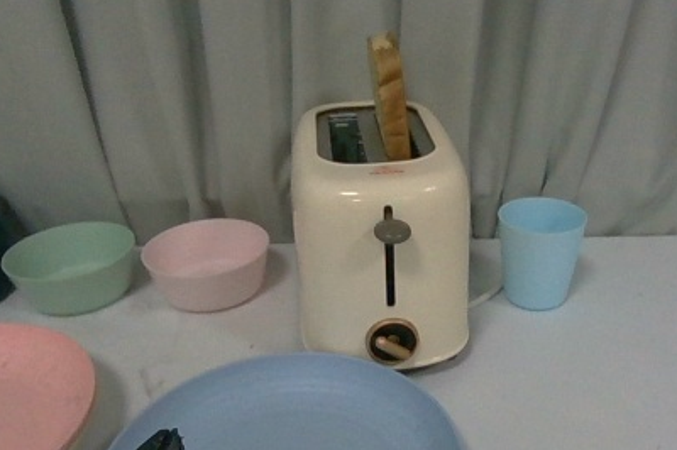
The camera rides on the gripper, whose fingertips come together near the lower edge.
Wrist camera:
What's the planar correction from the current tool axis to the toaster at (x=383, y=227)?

left 0.003 m and down 0.123 m

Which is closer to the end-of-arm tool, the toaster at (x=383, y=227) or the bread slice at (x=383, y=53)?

the toaster

